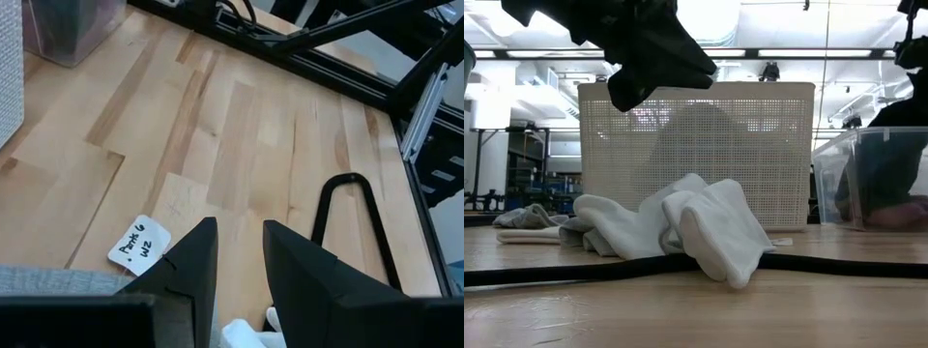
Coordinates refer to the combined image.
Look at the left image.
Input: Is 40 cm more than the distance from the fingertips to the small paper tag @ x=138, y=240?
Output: Yep
